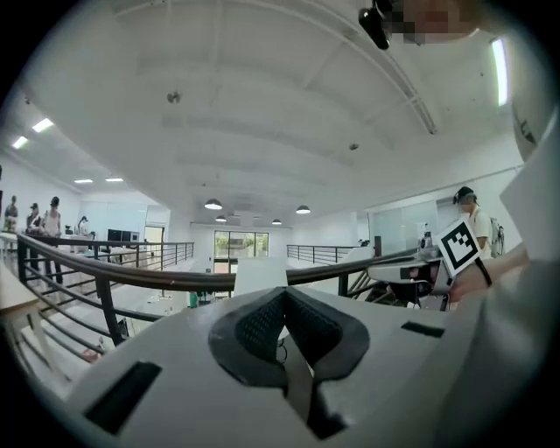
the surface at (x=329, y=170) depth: 4514 mm
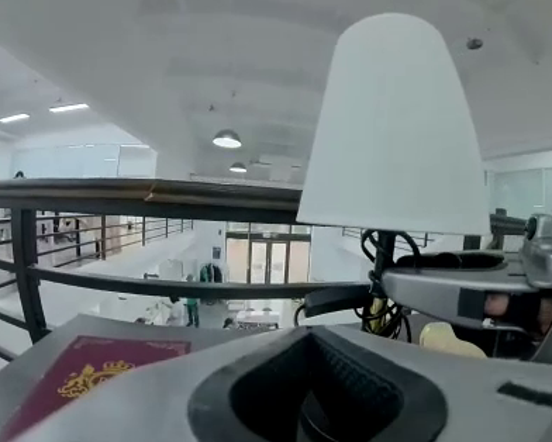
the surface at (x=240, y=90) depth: 4307 mm
